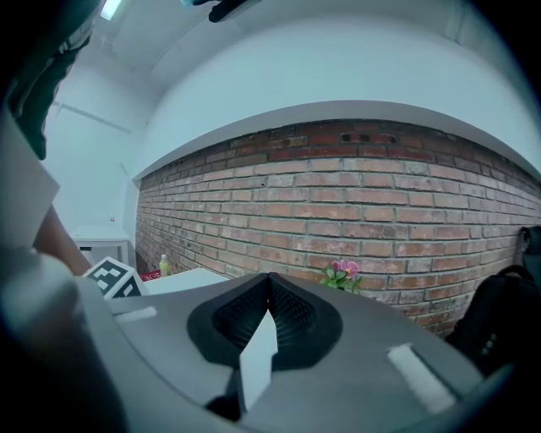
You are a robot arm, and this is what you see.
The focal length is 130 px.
### Find a yellow-green bottle. Give the pixel, then the depth in mm.
(162, 264), 634 mm

### Point to a red brick wall.
(355, 195)

### Does the gap between the lens and the spot at pixel (177, 163) exceed 1600 mm? Reply YES or NO.
NO

### What's the range from the camera to the spot at pixel (297, 245)? Give it in mm.
453 mm

